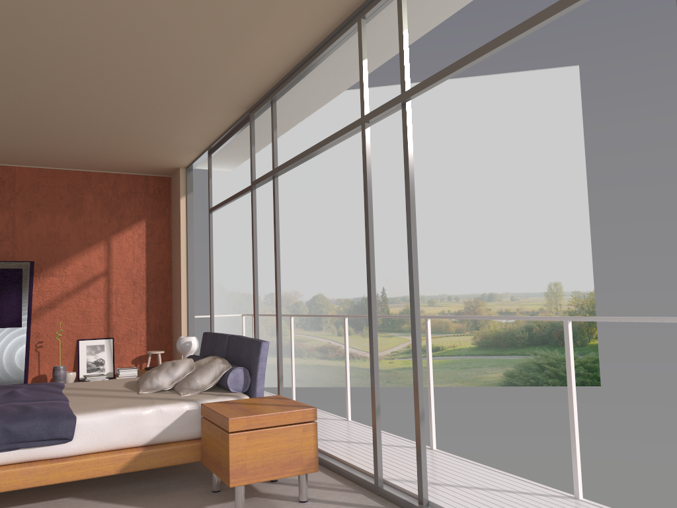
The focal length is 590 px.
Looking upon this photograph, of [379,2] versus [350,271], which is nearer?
[379,2]

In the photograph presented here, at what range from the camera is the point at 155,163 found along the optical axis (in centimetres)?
790

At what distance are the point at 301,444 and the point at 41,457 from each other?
1.57m

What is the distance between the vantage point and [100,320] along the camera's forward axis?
26.5 ft

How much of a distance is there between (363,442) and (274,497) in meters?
1.22

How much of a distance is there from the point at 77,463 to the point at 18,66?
10.2ft

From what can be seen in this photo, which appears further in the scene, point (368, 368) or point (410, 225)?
point (368, 368)

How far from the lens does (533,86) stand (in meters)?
23.8

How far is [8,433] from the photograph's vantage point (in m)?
3.44

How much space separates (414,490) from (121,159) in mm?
5937

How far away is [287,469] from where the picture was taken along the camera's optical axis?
3.50m

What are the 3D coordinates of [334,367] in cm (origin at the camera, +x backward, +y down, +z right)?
(-2468, 477, -18)

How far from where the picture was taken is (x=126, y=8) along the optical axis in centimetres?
382

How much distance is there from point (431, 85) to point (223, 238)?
23621 mm

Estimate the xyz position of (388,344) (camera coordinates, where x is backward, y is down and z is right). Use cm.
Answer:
(-2428, 374, 207)

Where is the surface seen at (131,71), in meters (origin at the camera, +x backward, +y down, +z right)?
(-4.82, -1.50, -1.71)

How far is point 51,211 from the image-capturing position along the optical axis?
312 inches

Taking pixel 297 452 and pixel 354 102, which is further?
pixel 354 102

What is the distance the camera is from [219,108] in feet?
19.1

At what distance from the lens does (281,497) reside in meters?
3.68

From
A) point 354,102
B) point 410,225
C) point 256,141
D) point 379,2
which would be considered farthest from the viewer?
point 354,102

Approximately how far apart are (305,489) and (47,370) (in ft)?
18.1

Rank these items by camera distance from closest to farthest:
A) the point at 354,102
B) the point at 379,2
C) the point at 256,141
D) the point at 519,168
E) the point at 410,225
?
the point at 410,225
the point at 379,2
the point at 256,141
the point at 519,168
the point at 354,102
